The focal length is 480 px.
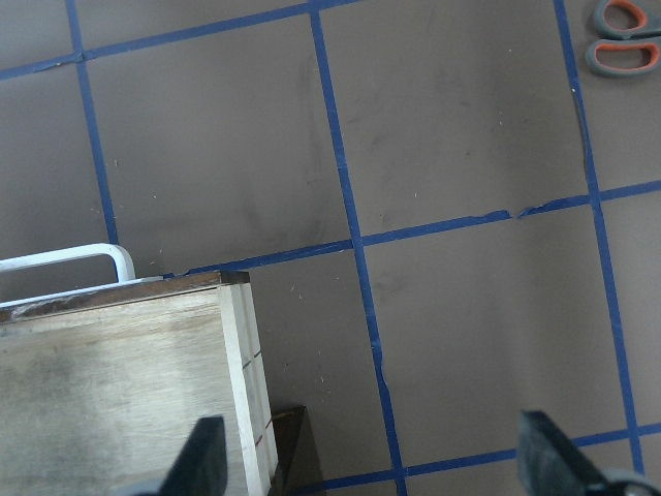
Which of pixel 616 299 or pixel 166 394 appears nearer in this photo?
pixel 166 394

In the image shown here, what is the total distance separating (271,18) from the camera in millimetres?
477

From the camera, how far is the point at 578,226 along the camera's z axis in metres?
0.47

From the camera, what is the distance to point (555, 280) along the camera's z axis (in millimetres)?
477

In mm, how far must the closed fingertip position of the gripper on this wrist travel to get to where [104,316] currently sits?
240

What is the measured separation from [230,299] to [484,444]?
322 mm

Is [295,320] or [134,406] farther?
[295,320]

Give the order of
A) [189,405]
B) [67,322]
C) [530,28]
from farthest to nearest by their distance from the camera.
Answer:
[530,28] → [189,405] → [67,322]

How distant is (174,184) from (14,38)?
0.728 ft

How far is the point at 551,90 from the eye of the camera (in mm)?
470

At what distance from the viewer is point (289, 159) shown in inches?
18.96

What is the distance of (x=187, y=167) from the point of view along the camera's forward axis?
486mm

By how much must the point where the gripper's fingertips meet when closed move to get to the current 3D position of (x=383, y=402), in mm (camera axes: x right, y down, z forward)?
(40, 97, 327)

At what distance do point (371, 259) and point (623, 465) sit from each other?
32.8 centimetres

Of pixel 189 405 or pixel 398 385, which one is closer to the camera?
pixel 189 405

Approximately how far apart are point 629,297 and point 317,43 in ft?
1.31

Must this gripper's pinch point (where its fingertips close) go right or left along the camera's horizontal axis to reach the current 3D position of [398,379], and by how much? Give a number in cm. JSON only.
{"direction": "right", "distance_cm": 5.5}

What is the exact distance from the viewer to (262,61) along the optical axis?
47.8 cm

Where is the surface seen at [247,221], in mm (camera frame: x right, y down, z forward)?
(-86, -29, 486)

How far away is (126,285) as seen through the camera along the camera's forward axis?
0.31 m

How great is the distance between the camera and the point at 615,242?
47.3cm

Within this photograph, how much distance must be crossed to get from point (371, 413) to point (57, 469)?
280 millimetres

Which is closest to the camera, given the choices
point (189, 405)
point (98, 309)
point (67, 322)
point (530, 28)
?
point (98, 309)

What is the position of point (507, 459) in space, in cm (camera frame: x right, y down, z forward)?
(17.8, 21.2, 48.5)

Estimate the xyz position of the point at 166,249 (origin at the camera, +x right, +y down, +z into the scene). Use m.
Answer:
(-0.169, 0.000, 0.490)

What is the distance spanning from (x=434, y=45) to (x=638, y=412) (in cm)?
41.9

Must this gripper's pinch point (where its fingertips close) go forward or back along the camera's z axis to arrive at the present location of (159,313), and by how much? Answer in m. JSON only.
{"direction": "forward", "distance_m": 0.199}
